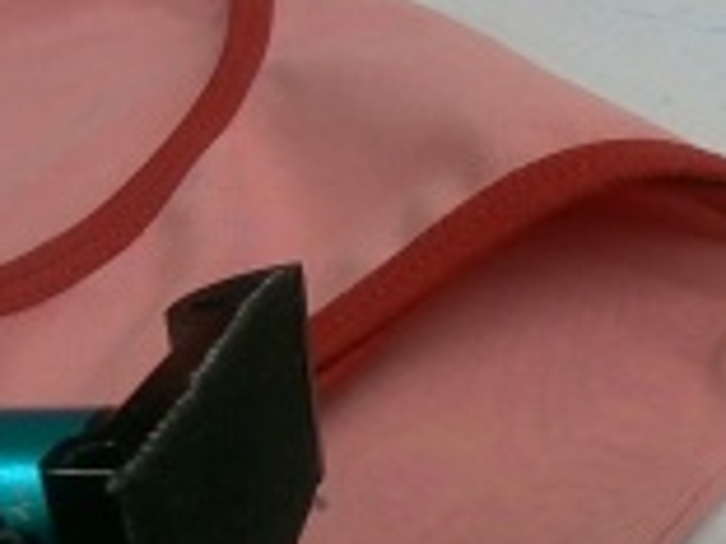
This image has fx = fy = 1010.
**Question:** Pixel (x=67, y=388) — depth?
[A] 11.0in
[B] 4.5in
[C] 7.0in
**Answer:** [C] 7.0in

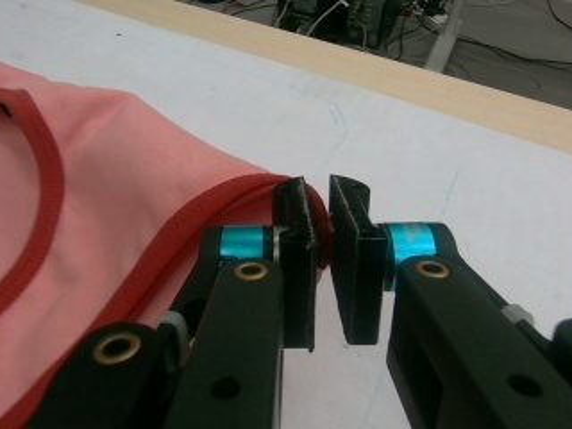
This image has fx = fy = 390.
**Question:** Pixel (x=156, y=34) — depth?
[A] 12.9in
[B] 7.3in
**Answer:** [A] 12.9in

